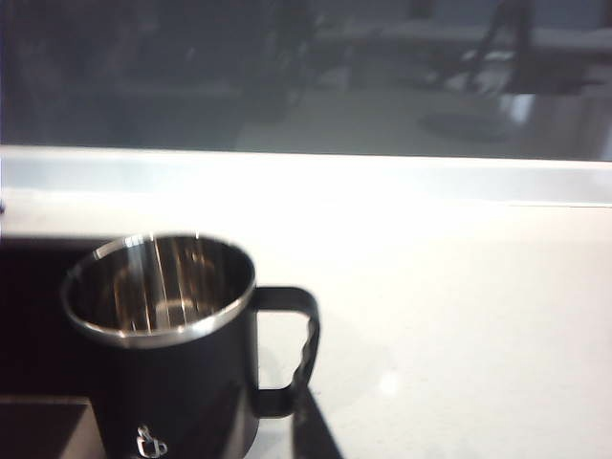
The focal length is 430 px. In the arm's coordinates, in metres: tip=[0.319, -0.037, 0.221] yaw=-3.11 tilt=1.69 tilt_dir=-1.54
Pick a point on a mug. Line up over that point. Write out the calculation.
Mug: at (164, 306)
Going straight down, the gripper lands: below the image
Offset right in the image: about -0.068 m
Offset up in the image: about 0.121 m
Image right, in the arm's axes = (cos(yaw), sin(yaw)) = (cos(-3.11), sin(-3.11)) = (-1.000, -0.032)
Image up, in the arm's axes = (-sin(yaw), cos(yaw)) = (0.032, -1.000)
Move = offset right * image right + offset up * image up = -0.068 * (-1.000, -0.032) + 0.121 * (0.032, -1.000) = (0.072, -0.119) m
Goal = tip + move = (0.319, -0.037) + (0.072, -0.119) = (0.391, -0.156) m
Length of the move = sqrt(0.072^2 + (-0.119)^2) = 0.139 m
Lined up to begin with (within 0.02 m)? 0.139 >= 0.02, so no
